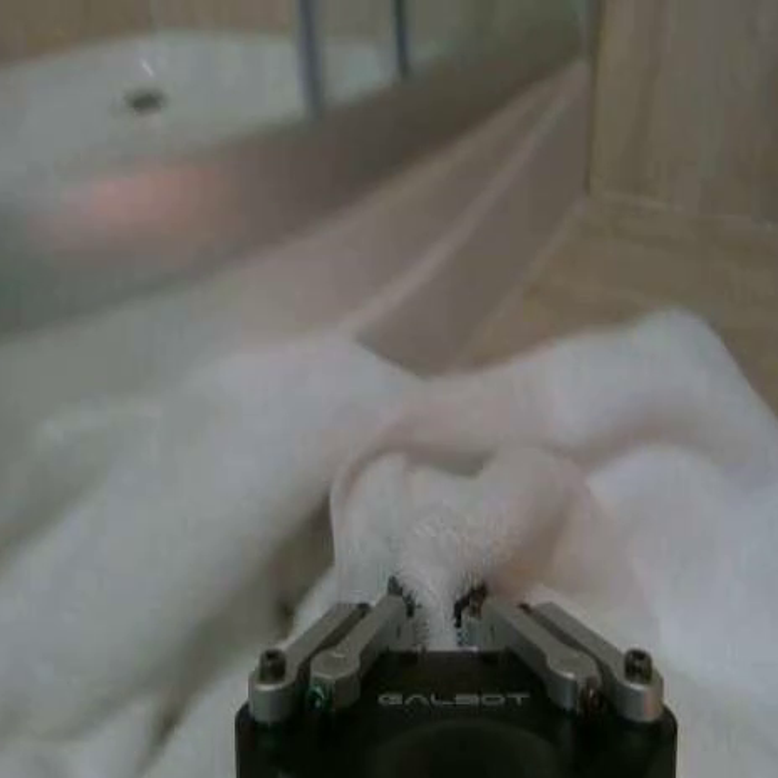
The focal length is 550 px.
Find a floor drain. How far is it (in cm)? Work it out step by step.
Location: (146, 99)
Endpoints: (124, 101), (166, 101)
Span in pixels = 166 - 124 = 42 px
Real span ≈ 7.0 cm
Depth = focal length · real span / span in pixels = 550 · 7.0 / 42 = 91.7 cm
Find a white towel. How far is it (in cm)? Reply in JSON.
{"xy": [609, 477], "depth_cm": 24.6}
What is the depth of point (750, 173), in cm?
69.3
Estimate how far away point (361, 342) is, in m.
0.45
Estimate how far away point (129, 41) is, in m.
1.04
